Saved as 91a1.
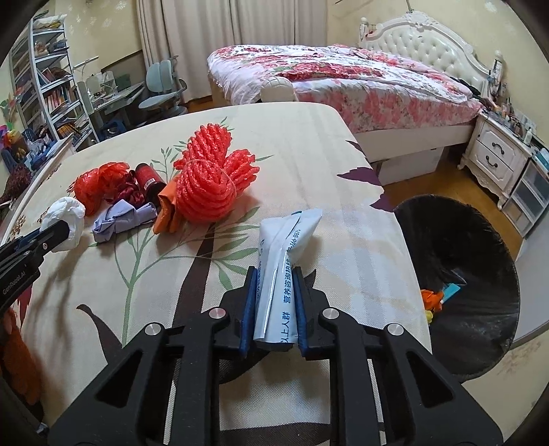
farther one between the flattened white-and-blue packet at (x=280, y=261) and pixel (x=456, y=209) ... pixel (x=456, y=209)
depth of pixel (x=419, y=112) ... 0.718 m
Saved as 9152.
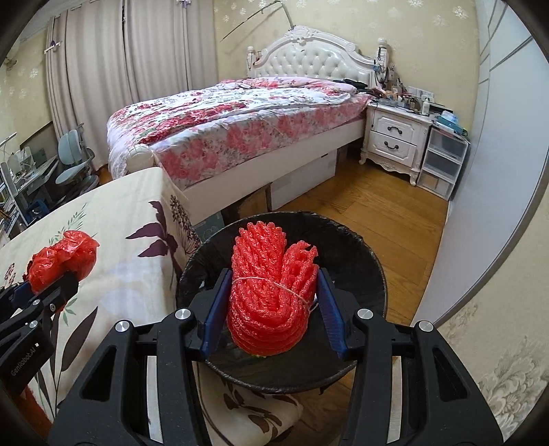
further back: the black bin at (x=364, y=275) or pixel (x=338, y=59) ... pixel (x=338, y=59)
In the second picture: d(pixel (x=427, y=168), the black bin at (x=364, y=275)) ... 1.565 m
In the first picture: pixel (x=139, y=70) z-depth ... 1.739 m
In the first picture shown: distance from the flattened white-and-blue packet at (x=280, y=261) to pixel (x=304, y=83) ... 0.619 m
